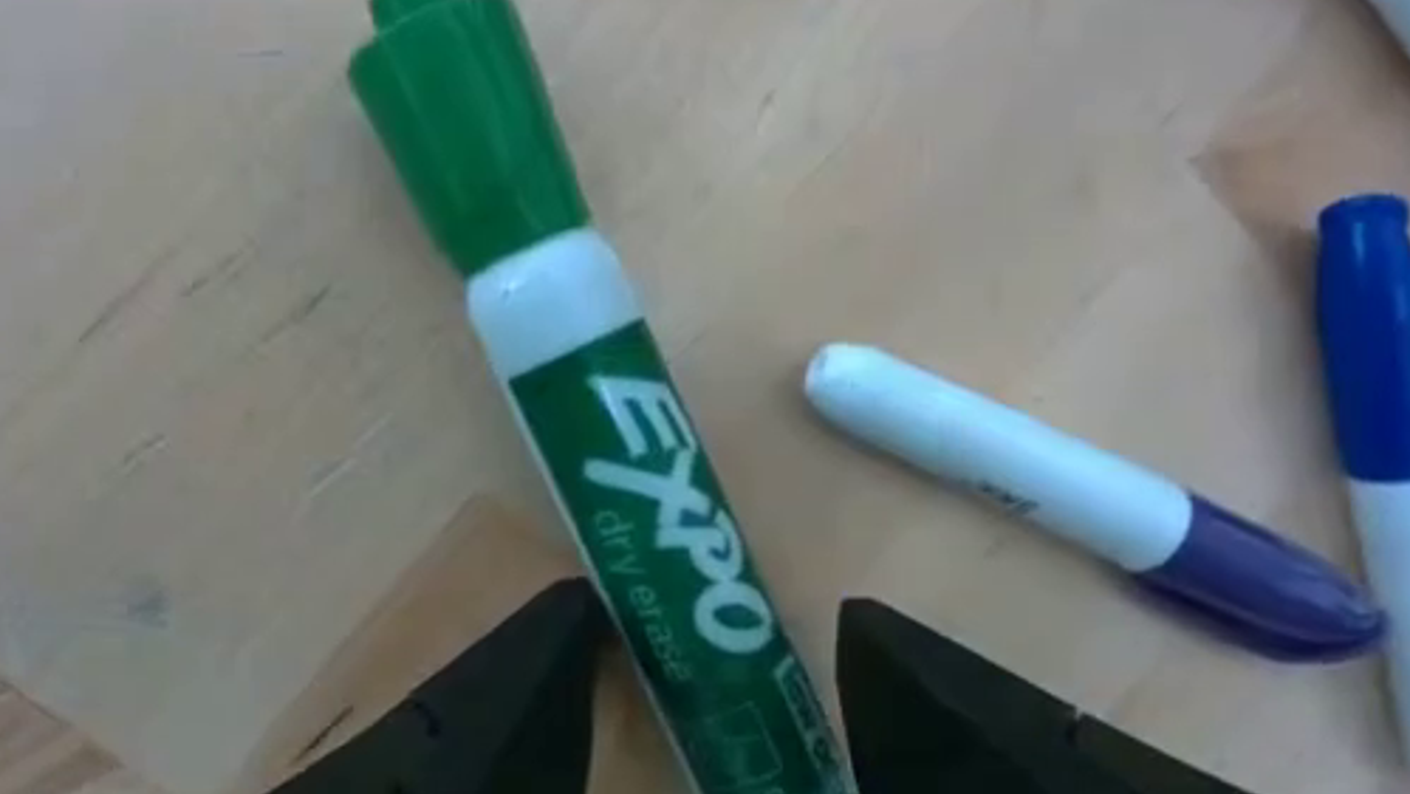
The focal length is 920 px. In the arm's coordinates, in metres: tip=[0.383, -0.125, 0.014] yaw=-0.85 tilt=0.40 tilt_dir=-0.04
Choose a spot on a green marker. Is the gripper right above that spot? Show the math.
Green marker: pixel (597, 510)
Going straight down, the gripper lands at: (714, 634)
Error right in the picture ≈ -0.018 m
Error up in the picture ≈ 0.017 m
Picture right, in the arm's axes = (cos(yaw), sin(yaw)) = (cos(-0.85), sin(-0.85)) = (0.660, -0.751)
Picture up, in the arm's axes = (-sin(yaw), cos(yaw)) = (0.751, 0.660)
Move = error right * picture right + error up * picture up = -0.018 * (0.660, -0.751) + 0.017 * (0.751, 0.660) = (0.001, 0.025) m
Target = tip + move = (0.383, -0.125) + (0.001, 0.025) = (0.384, -0.100) m
Distance to move = sqrt(0.001^2 + 0.025^2) = 0.025 m
Lined up (within 0.02 m)? 0.025 >= 0.02, so no
